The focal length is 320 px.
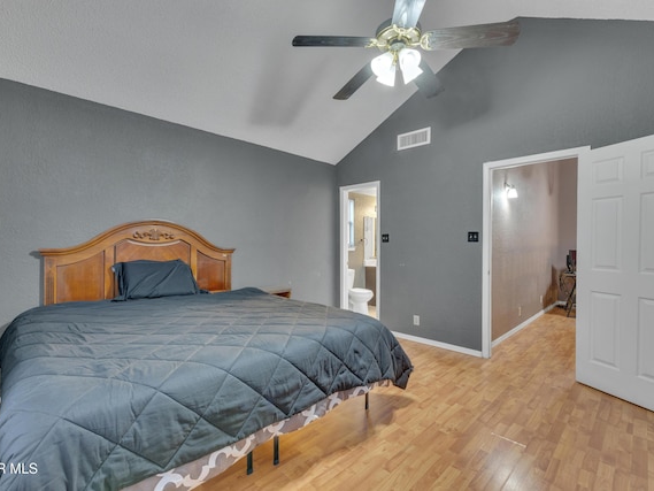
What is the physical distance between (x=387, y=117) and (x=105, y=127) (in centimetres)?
314

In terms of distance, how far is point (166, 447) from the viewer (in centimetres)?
115

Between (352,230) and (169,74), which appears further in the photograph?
(352,230)

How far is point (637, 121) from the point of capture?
2.50 m

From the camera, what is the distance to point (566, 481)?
1.60m

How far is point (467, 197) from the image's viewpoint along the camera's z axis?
3.47 m

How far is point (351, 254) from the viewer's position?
5854 mm

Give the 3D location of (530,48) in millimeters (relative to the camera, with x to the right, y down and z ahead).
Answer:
(1927, -1862, 3034)

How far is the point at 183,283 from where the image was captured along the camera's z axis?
2.97 metres

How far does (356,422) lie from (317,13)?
3.15 m

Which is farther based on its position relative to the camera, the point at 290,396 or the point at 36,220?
the point at 36,220

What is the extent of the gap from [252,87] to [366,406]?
3.02 meters

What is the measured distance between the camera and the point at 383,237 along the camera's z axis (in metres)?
4.26

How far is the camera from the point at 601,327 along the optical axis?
2598mm

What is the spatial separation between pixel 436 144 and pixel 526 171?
1.68m

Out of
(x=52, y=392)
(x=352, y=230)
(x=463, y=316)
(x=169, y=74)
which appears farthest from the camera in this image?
(x=352, y=230)

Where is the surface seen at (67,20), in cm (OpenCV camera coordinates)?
(-178, -154, 218)

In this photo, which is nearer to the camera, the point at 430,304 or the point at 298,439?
the point at 298,439

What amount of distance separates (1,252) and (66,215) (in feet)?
1.59

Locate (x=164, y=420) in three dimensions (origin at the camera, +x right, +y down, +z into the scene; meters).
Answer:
(-0.59, 0.63, 1.15)

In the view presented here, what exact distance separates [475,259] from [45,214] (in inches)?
156

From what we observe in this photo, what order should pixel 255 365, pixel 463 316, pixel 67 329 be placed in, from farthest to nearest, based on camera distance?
pixel 463 316 → pixel 67 329 → pixel 255 365

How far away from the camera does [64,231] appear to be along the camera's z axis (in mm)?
2648
